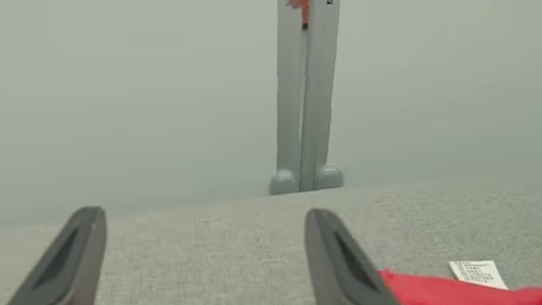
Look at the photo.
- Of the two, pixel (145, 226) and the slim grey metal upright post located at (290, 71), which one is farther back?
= slim grey metal upright post located at (290, 71)
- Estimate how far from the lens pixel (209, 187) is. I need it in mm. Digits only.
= 718
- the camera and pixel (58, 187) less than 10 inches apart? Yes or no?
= no
